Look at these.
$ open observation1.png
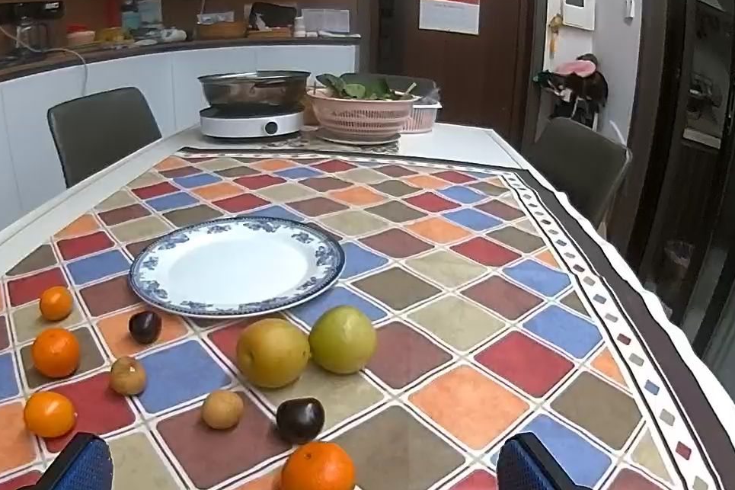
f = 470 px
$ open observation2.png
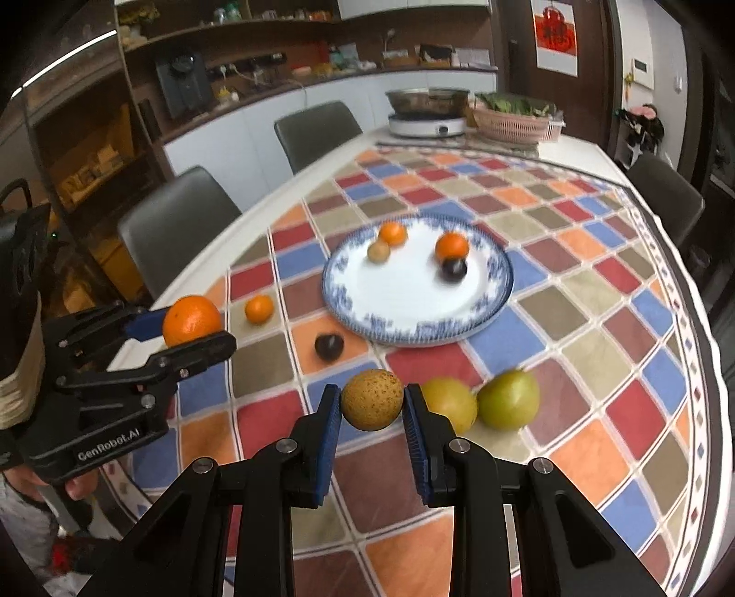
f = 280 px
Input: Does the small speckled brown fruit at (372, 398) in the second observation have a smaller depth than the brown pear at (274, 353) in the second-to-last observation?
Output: yep
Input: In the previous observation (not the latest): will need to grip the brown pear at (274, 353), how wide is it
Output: 5.2 cm
